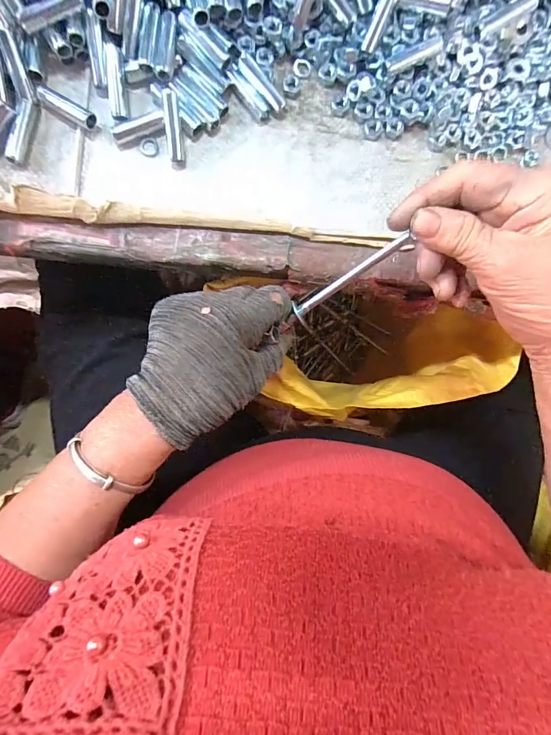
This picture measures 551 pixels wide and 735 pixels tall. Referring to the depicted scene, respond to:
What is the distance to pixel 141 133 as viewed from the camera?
0.29 meters

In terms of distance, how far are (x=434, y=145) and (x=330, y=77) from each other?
0.10m

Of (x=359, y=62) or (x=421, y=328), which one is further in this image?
(x=421, y=328)

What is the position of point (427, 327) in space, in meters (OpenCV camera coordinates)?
(0.201, -0.053, 0.522)

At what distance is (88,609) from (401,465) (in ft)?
0.72

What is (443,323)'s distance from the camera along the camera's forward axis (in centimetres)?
50.9

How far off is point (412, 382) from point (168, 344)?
9.65 inches

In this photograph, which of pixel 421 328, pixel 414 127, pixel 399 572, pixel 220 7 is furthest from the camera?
pixel 421 328

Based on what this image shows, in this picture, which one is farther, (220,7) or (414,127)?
(414,127)

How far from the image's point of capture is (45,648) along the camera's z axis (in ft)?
0.53

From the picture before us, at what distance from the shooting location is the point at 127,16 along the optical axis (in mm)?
270

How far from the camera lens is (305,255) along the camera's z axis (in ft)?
1.00

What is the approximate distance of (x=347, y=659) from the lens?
0.16 metres

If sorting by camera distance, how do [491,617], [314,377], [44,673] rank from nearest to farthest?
[44,673] → [491,617] → [314,377]

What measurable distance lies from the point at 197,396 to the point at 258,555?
10.1cm

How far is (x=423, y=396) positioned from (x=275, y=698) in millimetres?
282

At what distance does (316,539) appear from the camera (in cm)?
21.3

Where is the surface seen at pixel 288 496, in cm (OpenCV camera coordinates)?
(0.9, 8.9, 27.2)

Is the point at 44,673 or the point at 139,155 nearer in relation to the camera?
the point at 44,673

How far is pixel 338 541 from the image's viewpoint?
21.5 centimetres

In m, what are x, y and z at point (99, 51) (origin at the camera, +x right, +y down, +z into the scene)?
(-0.122, -0.220, 0.274)

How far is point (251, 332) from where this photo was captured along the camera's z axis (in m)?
0.25

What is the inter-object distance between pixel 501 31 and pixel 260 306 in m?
0.28
